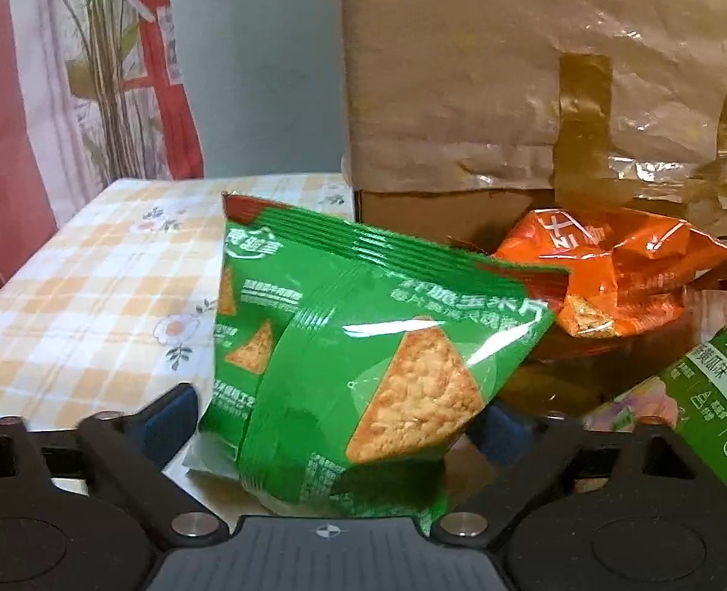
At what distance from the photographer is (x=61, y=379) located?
23.4 centimetres

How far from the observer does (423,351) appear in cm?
12.0

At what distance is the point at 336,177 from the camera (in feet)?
1.55

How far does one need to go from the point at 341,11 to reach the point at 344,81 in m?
0.03

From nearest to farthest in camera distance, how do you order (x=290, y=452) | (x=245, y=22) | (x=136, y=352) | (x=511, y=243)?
1. (x=290, y=452)
2. (x=511, y=243)
3. (x=136, y=352)
4. (x=245, y=22)

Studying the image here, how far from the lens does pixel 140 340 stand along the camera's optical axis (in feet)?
0.87

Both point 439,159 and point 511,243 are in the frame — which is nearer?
point 511,243

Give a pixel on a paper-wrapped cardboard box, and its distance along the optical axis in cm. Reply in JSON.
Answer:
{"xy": [552, 80], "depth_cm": 17.8}

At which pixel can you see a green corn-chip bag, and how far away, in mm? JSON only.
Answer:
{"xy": [358, 356], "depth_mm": 120}

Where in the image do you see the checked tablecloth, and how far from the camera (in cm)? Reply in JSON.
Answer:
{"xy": [65, 296], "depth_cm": 30.7}

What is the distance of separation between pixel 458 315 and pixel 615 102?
5.82 inches

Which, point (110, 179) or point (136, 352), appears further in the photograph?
point (110, 179)

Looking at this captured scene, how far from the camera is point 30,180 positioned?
0.40m

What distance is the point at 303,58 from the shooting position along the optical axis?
1.17 m

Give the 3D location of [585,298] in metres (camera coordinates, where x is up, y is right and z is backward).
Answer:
(-0.002, 0.081, -0.153)

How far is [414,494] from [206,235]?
318mm

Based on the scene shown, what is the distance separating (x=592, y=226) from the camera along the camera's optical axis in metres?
0.17

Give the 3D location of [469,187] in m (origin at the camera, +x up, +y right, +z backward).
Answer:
(0.051, 0.051, -0.209)

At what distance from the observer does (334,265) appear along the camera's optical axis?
13.4cm

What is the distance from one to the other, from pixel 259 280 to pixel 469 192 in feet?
0.40
